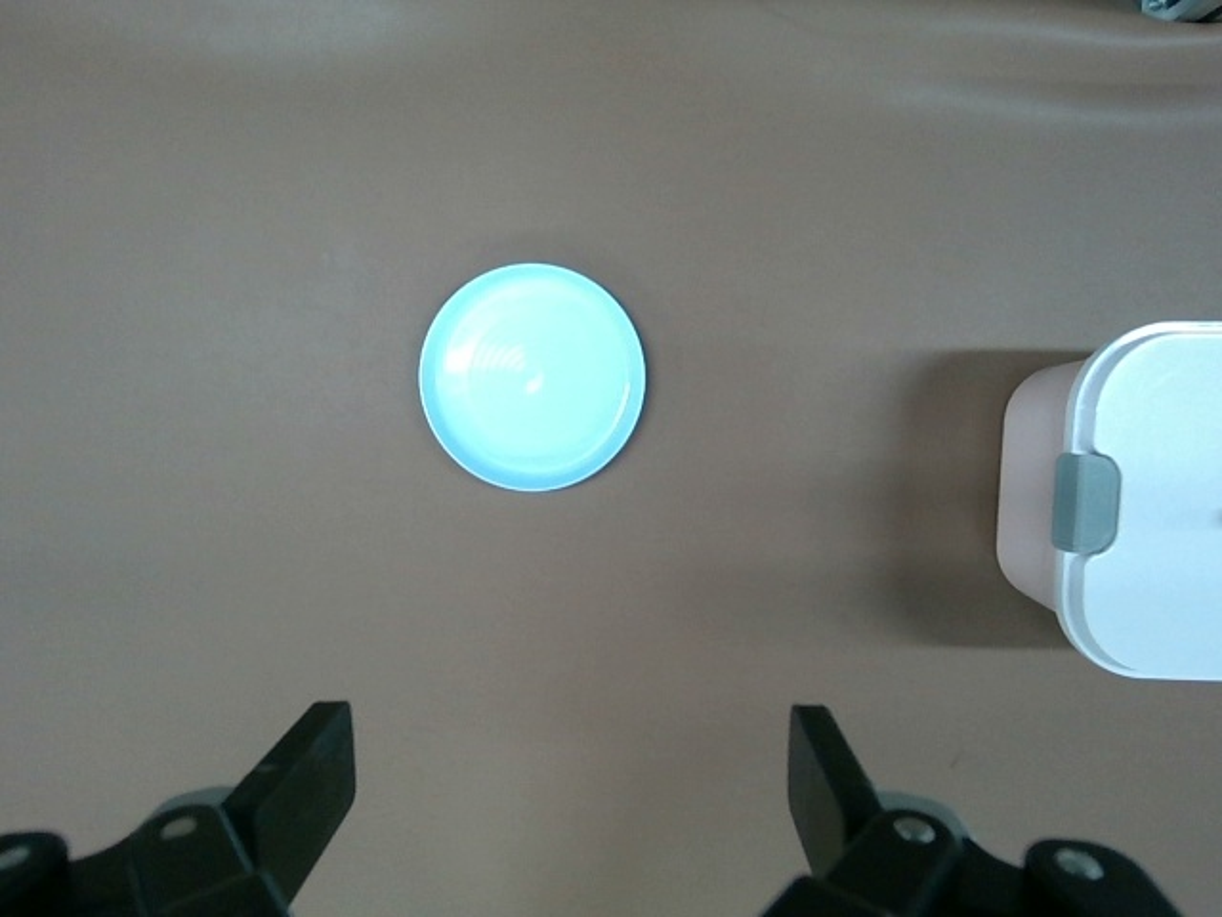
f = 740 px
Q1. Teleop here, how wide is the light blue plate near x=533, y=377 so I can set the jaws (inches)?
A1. 7.4 in.

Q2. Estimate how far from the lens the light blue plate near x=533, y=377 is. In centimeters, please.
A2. 61.6 cm.

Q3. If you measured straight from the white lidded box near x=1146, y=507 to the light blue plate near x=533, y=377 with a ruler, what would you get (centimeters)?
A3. 45.0 cm.

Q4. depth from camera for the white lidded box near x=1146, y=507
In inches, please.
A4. 19.0 in.

